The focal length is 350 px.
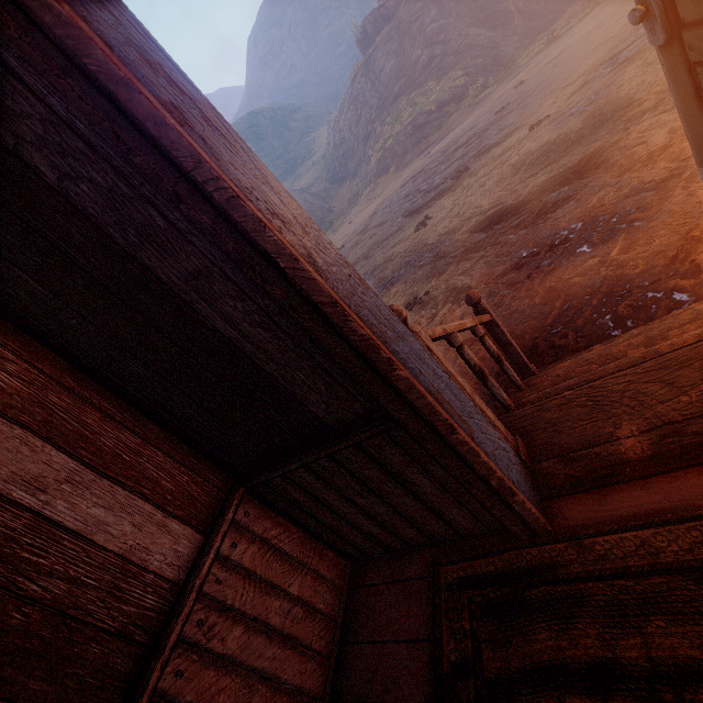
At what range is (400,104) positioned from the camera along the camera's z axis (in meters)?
25.8

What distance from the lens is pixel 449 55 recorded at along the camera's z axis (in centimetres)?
2395

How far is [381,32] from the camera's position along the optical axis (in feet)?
98.5

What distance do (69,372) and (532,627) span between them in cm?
202

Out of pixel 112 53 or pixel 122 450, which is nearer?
pixel 112 53

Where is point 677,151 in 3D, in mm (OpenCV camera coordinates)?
(3909, -2406, 4219)

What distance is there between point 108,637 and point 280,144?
216 ft

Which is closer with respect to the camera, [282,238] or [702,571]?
[282,238]

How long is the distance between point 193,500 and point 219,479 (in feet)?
0.50

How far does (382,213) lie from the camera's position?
15844mm

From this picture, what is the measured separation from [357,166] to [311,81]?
171 feet

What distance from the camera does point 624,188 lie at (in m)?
4.44

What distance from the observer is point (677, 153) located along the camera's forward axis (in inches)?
165

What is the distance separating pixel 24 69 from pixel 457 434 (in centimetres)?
151

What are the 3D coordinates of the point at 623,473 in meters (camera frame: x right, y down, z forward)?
(1.76, 0.79, 2.27)

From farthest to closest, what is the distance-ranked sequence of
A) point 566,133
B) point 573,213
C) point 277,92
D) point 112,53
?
point 277,92 → point 566,133 → point 573,213 → point 112,53

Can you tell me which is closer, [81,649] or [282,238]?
[282,238]

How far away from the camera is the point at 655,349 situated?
1.81 metres

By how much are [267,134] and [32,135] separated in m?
67.4

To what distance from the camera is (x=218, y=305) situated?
1.14 metres

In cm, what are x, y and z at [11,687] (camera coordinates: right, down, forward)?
(-96, 94, 99)

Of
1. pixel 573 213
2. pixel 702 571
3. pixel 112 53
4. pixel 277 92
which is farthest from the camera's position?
pixel 277 92

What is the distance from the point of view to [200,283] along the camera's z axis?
1.10 m
